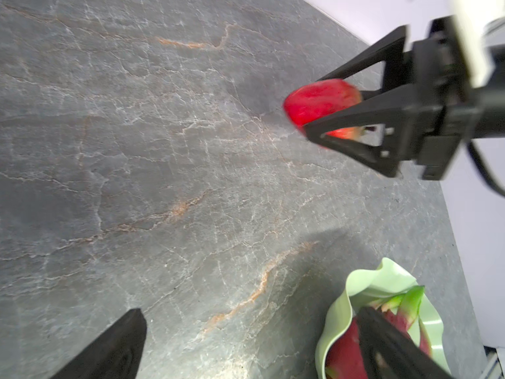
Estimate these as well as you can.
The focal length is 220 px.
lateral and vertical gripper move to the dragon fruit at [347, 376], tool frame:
right 94 mm, then down 140 mm
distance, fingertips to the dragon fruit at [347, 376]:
176 mm
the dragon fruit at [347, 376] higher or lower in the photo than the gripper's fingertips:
lower
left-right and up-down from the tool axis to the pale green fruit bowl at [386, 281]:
right 177 mm, then down 125 mm
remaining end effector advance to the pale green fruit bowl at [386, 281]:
138 mm
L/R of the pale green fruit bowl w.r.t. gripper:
right
